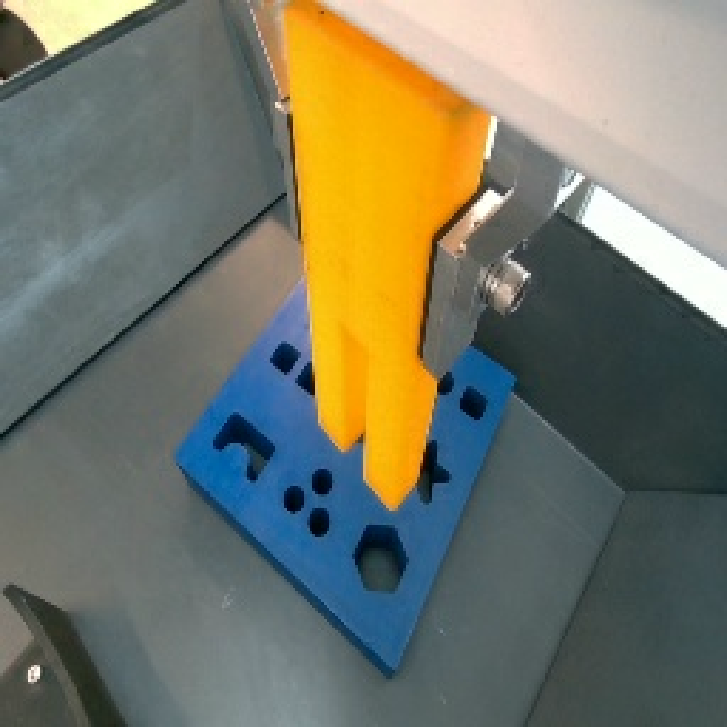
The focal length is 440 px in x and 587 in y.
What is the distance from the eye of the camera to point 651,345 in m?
0.371

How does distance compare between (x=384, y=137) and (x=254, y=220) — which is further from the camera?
(x=254, y=220)

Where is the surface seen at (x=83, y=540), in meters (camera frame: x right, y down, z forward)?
(-0.251, 0.123, 0.406)

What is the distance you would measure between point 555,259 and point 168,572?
0.409 metres

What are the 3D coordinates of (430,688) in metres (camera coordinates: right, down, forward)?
(0.061, 0.199, 0.358)

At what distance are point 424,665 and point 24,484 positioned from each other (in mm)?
397

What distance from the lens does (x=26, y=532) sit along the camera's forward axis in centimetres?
40.7

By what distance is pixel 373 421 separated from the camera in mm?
188

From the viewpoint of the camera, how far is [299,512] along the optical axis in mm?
369

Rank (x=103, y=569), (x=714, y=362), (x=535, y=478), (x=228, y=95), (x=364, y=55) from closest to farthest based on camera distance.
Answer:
(x=364, y=55) → (x=714, y=362) → (x=103, y=569) → (x=535, y=478) → (x=228, y=95)

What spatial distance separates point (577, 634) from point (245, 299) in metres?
0.420

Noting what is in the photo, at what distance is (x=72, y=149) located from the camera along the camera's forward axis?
47.5 centimetres

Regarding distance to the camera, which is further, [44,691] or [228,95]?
[228,95]

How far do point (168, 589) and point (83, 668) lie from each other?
2.86 inches

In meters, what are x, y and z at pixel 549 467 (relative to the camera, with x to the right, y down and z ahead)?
(0.194, 0.078, 0.441)

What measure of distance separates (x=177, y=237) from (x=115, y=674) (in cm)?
35.0

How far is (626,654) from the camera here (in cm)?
33.4

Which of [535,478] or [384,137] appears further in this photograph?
[535,478]

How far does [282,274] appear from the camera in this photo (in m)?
0.544

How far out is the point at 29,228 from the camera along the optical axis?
0.455 m

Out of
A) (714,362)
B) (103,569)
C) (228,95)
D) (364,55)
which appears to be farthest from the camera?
(228,95)

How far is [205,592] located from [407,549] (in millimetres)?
181

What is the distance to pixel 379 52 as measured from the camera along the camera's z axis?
0.099 m
